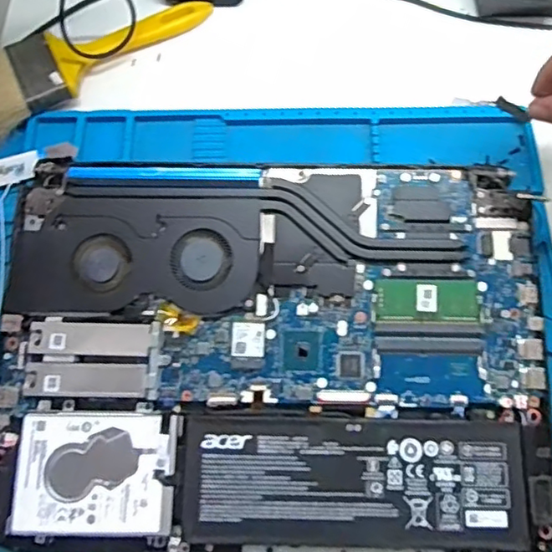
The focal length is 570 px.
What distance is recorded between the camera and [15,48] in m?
0.457

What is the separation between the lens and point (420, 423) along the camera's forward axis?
0.383 m

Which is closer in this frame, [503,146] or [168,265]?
[168,265]

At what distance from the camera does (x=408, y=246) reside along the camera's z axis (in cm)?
39.5

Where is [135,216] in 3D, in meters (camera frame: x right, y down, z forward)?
(-0.098, -0.043, 0.400)

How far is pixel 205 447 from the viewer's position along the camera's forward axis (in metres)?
0.385

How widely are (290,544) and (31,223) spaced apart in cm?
27.2

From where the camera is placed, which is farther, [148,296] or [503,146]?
[503,146]

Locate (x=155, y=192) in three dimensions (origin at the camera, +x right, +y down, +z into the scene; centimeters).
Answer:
(-8.5, -6.0, 40.2)

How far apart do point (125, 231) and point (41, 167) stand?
3.52 inches

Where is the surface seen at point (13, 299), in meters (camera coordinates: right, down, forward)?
(-0.179, 0.014, 0.402)

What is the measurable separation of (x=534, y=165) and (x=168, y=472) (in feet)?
1.144

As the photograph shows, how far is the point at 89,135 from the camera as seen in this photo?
45.6 cm

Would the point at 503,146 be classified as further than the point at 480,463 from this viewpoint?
Yes

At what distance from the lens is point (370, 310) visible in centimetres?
39.2

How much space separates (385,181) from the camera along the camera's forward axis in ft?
1.311

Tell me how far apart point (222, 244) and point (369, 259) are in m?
0.101

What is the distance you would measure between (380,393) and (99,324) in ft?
0.630

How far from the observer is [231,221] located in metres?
0.397

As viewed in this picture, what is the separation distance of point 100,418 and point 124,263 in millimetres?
100

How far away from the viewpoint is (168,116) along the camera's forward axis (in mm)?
457
